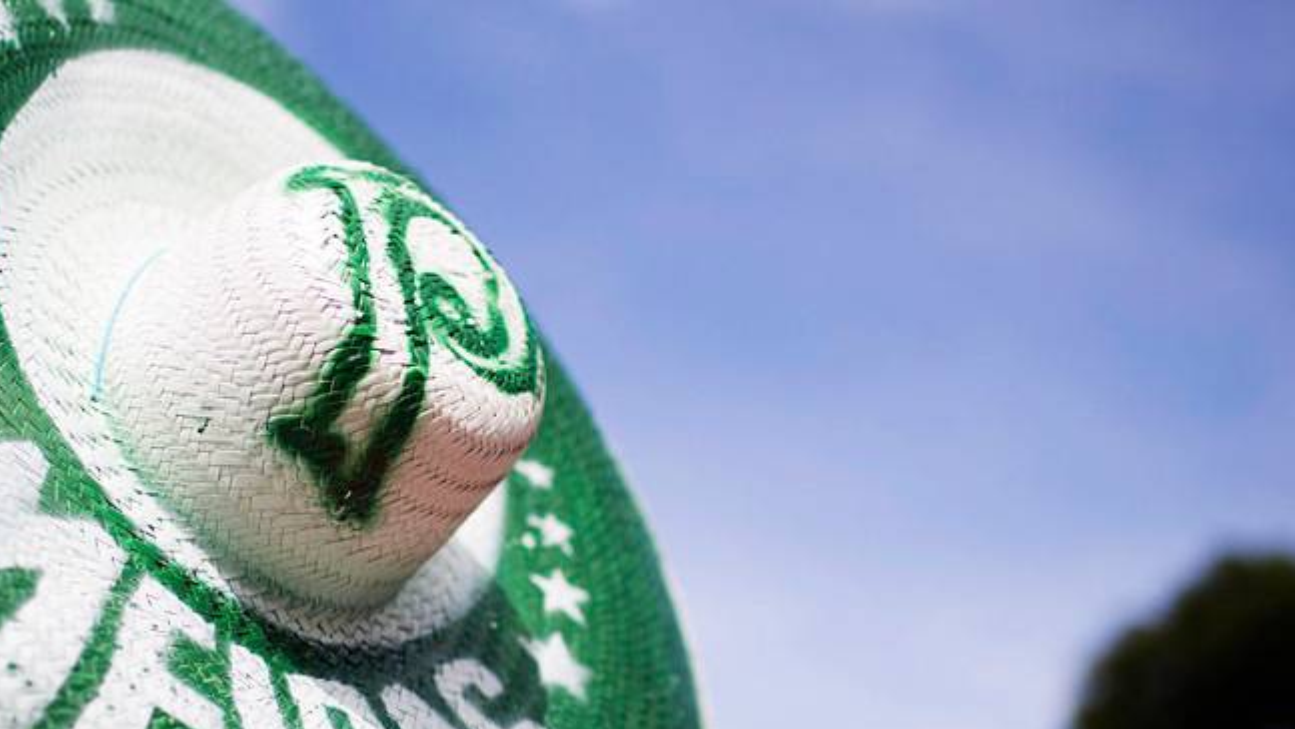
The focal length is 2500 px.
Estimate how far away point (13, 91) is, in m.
1.01
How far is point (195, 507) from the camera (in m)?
0.99
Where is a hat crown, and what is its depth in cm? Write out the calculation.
Position in the image: (323, 379)
Edge pixels: (283, 591), (367, 167)
Apparent size = √((367 − 283)² + (591 − 167)²) = 432 px
Real size ≈ 17.0 cm
Distance = focal length × real size / apparent size = 2500 × 17.0 / 432 = 98.4 cm
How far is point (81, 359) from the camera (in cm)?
101.0
